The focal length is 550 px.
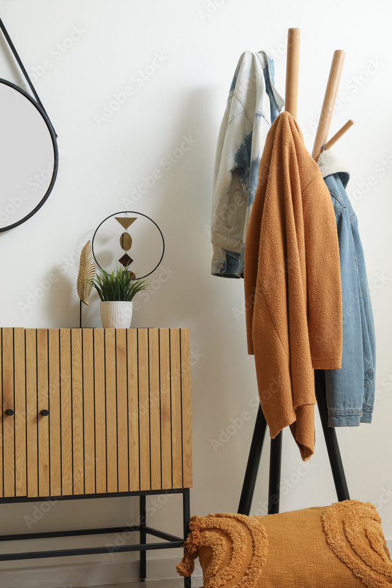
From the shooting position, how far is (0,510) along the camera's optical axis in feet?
5.72

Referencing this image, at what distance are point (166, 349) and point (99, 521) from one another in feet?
2.19

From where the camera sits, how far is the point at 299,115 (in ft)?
7.14

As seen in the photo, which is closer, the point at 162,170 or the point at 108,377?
the point at 108,377

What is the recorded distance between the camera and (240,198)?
187 cm

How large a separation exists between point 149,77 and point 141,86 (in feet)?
0.17

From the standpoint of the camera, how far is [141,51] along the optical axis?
6.70ft

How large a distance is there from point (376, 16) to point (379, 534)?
200cm

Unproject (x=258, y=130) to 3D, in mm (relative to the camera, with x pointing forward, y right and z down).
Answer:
(1812, 205, -538)

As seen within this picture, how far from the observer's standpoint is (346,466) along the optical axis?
6.85 ft

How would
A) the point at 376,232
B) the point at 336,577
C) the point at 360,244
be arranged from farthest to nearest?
the point at 376,232 > the point at 360,244 > the point at 336,577

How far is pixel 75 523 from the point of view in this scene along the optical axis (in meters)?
1.79

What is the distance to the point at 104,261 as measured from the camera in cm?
191

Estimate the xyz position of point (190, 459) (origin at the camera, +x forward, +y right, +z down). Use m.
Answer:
(1.60, -0.02, 0.49)

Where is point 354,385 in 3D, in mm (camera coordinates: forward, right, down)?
(1611, 467, 268)

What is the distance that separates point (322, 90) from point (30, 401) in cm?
162

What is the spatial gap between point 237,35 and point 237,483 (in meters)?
1.69

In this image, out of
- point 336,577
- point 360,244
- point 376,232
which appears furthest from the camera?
point 376,232

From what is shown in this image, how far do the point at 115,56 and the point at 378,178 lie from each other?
44.8 inches

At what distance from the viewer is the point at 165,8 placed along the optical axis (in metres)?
2.08

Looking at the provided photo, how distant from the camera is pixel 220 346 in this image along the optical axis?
201 centimetres

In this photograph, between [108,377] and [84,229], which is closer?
[108,377]

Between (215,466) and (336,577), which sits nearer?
(336,577)
